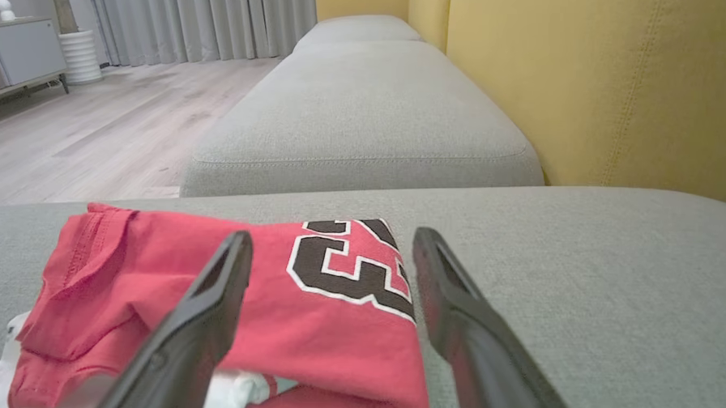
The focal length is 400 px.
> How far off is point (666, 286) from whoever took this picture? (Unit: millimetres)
267
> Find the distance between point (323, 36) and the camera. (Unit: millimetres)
1796
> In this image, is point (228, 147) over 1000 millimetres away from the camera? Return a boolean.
False
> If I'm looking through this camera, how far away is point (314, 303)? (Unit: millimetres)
190
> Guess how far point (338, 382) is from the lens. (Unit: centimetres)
17.2
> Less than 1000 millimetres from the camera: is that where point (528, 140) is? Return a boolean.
True
